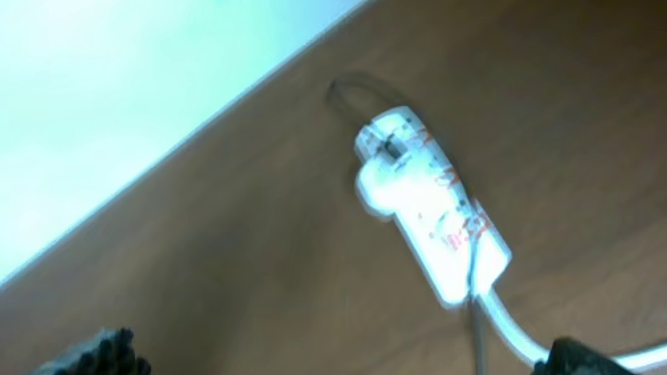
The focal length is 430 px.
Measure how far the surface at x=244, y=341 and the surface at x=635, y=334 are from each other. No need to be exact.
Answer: 37 centimetres.
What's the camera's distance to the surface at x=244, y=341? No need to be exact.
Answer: 48 centimetres.
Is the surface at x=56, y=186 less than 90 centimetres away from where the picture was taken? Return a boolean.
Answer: True
